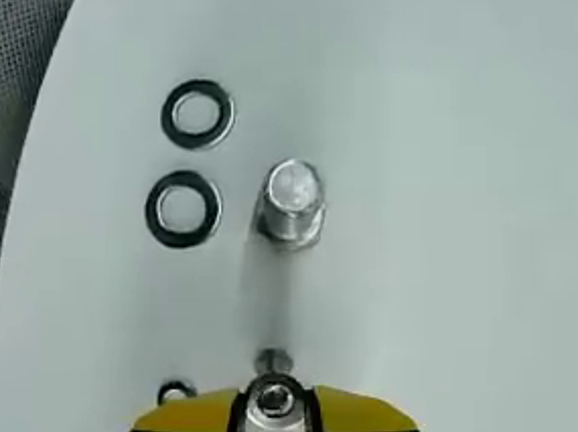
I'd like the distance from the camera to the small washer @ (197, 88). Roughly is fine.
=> 8 inches
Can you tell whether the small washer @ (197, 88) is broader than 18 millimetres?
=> yes
